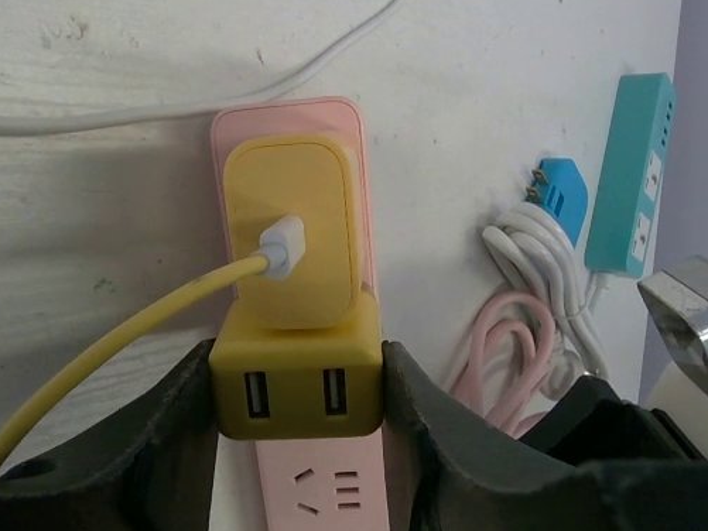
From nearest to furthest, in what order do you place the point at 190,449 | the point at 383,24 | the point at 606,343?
the point at 190,449, the point at 383,24, the point at 606,343

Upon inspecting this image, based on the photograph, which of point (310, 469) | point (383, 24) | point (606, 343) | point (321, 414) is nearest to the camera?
point (321, 414)

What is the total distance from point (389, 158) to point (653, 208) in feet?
1.011

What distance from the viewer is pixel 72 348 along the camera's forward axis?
149 mm

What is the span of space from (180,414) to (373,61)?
0.170m

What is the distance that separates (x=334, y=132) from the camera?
160mm

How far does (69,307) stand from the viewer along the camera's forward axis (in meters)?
0.147

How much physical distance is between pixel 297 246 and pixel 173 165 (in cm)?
7.0

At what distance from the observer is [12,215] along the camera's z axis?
0.436ft

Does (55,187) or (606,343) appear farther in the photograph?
(606,343)

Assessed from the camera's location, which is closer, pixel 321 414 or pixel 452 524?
pixel 452 524

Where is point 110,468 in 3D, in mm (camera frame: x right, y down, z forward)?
(-32, 26, 71)

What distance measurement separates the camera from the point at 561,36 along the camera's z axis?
1.144 feet

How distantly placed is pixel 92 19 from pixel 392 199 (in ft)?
0.455

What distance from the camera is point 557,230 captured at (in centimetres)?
31.3

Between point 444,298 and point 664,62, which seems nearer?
point 444,298

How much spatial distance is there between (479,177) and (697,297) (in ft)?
0.453

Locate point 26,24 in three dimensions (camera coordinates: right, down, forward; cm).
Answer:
(-8.0, -5.9, 12.9)

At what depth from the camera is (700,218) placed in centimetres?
60.5

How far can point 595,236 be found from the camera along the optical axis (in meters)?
0.435

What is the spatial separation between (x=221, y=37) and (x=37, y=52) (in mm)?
56

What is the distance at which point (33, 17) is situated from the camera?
0.426ft

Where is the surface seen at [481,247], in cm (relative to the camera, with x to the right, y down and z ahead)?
(7.0, -1.0, 30.9)
